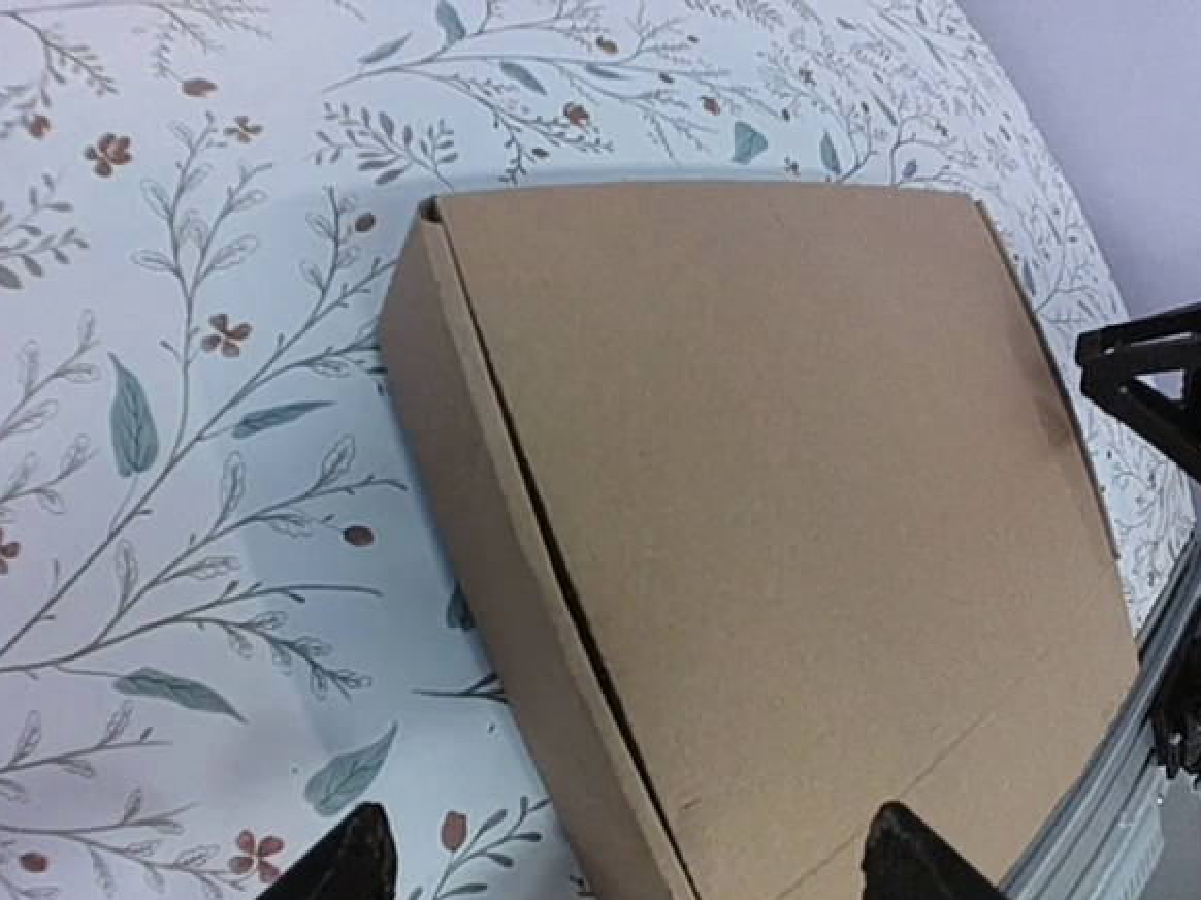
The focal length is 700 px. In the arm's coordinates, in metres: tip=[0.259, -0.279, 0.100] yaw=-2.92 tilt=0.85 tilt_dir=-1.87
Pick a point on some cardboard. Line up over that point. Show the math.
Cardboard: pixel (743, 438)
Going straight down, the gripper lands at: (449, 765)
Offset right in the picture ≈ 0.053 m
Offset up in the picture ≈ 0.083 m
Picture right, in the arm's axes = (cos(yaw), sin(yaw)) = (cos(-2.92), sin(-2.92)) = (-0.976, -0.220)
Picture up, in the arm's axes = (-sin(yaw), cos(yaw)) = (0.220, -0.976)
Move = offset right · picture right + offset up · picture up = 0.053 · (-0.976, -0.220) + 0.083 · (0.220, -0.976) = (-0.033, -0.093) m
Target = tip + move = (0.259, -0.279) + (-0.033, -0.093) = (0.226, -0.372) m
Distance to move = √((-0.033)² + (-0.093)²) = 0.099 m
Lined up already (within 0.02 m)? 0.099 ≥ 0.02, so no
